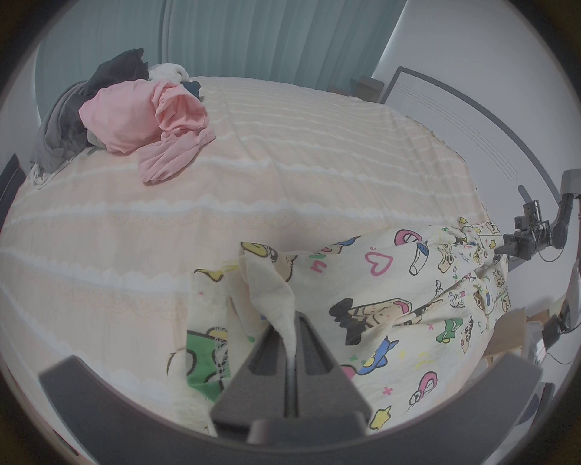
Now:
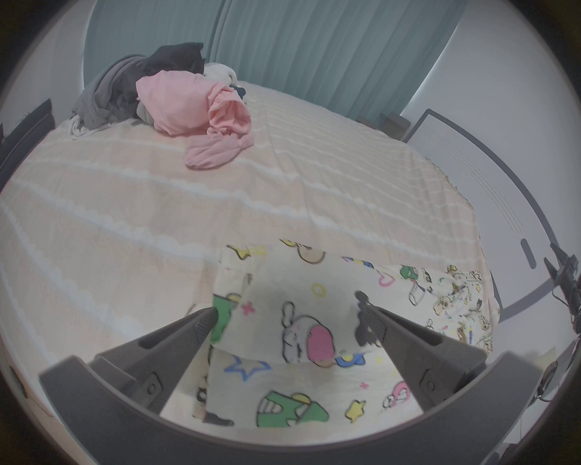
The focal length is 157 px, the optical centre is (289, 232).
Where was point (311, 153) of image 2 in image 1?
[283, 131]
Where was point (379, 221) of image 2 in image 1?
[374, 193]
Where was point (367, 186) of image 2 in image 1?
[352, 156]
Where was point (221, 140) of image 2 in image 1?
[174, 142]
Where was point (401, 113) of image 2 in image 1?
[373, 76]
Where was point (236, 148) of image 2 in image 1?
[194, 147]
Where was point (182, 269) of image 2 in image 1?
[157, 308]
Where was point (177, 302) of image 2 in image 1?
[162, 347]
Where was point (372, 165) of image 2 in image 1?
[353, 133]
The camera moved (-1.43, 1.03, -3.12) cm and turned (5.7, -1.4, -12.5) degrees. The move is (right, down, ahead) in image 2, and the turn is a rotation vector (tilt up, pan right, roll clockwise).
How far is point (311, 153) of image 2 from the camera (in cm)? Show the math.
Same point in image 1: (283, 131)
Lens distortion: too large to triangulate
Depth ≈ 32.1 cm
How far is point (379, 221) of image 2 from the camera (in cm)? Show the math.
Same point in image 1: (374, 193)
Lens distortion: too large to triangulate
Depth ≈ 25.3 cm
